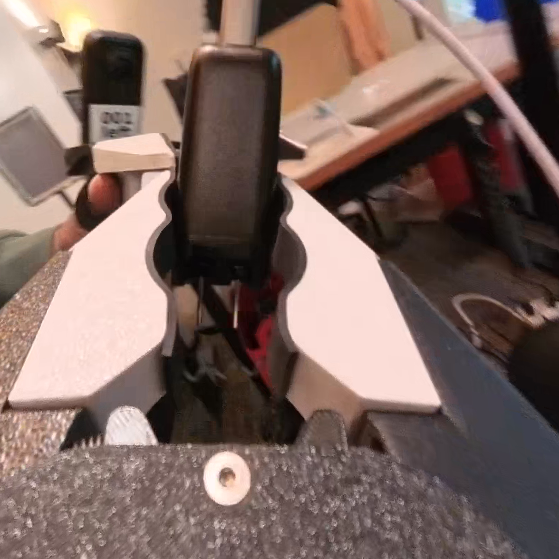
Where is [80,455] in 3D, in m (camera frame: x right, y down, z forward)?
(-0.027, 0.023, 0.054)

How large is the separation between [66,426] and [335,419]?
4.1 cm

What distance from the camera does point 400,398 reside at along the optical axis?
7.1cm

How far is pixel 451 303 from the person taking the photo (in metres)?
1.419

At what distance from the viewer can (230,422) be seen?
4.627 feet

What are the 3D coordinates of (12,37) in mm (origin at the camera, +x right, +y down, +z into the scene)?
(-2340, -2097, 2746)

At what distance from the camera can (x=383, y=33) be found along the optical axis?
5.660 ft

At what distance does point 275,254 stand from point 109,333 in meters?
0.056

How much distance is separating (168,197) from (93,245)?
0.031 metres

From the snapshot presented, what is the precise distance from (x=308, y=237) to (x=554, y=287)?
1.437 metres

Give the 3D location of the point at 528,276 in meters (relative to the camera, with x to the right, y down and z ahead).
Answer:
(0.784, -0.030, 1.370)

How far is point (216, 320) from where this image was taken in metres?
1.341

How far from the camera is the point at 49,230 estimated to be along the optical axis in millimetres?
280

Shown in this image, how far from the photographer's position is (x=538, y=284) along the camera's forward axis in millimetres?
1330

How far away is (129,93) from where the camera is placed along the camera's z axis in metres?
0.251

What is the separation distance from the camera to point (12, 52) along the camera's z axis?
279.9cm
